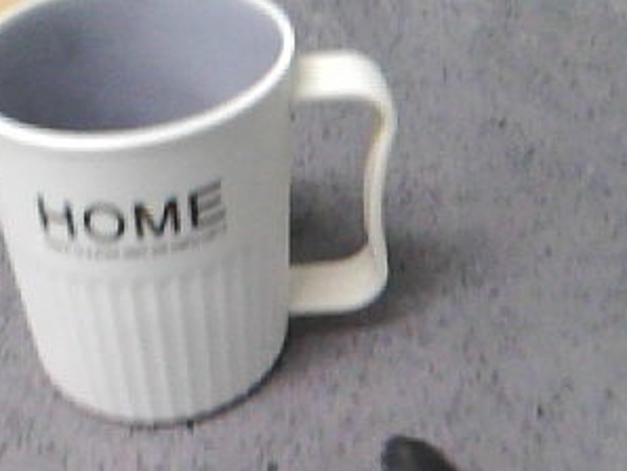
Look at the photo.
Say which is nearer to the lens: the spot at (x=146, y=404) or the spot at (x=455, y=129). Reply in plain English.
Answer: In this photo, of the spot at (x=146, y=404) and the spot at (x=455, y=129), the one closer to the camera is the spot at (x=146, y=404).
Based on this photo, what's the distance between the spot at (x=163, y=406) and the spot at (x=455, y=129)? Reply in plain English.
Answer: The spot at (x=163, y=406) and the spot at (x=455, y=129) sit about 6.9 inches from each other.
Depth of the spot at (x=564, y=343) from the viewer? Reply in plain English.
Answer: From the look of it, the spot at (x=564, y=343) is 12.0 inches from the camera.
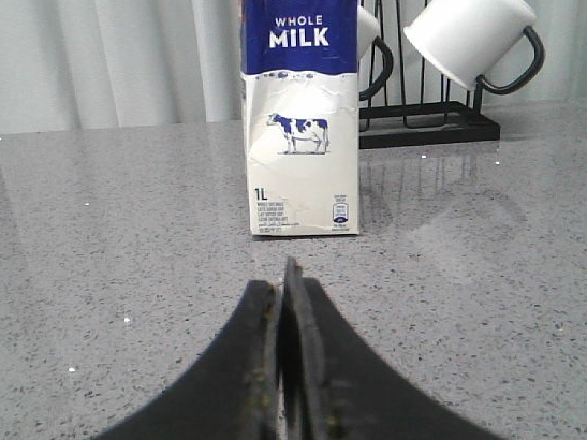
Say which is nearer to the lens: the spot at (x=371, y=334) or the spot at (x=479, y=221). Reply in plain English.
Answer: In this photo, of the spot at (x=371, y=334) and the spot at (x=479, y=221), the one closer to the camera is the spot at (x=371, y=334).
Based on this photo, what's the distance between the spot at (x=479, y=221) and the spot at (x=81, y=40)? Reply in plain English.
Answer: The spot at (x=479, y=221) and the spot at (x=81, y=40) sit about 21.4 inches from each other.
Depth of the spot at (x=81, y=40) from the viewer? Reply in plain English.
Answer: From the look of it, the spot at (x=81, y=40) is 26.1 inches from the camera.
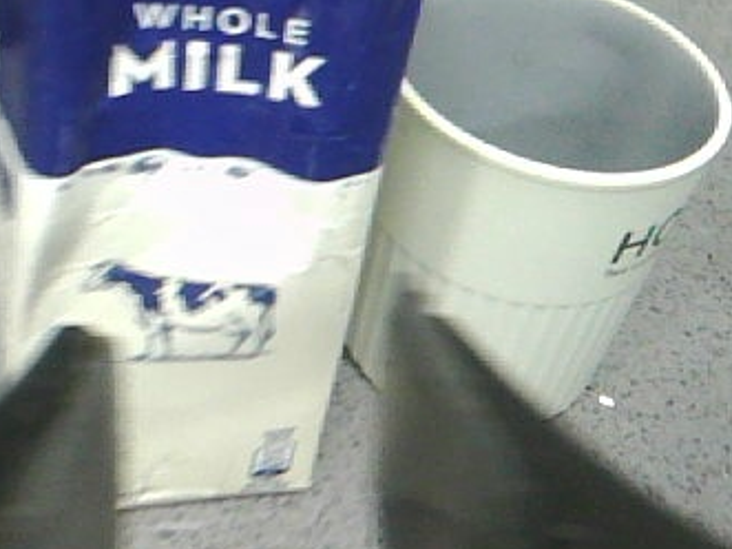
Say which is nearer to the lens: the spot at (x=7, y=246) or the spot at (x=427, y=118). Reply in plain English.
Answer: In this photo, of the spot at (x=7, y=246) and the spot at (x=427, y=118), the one closer to the camera is the spot at (x=7, y=246).
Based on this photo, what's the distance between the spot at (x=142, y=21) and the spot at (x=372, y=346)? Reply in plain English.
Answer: The spot at (x=142, y=21) and the spot at (x=372, y=346) sit about 6.0 inches from each other.
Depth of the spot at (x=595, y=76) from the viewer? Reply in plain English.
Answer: From the look of it, the spot at (x=595, y=76) is 11.4 inches from the camera.
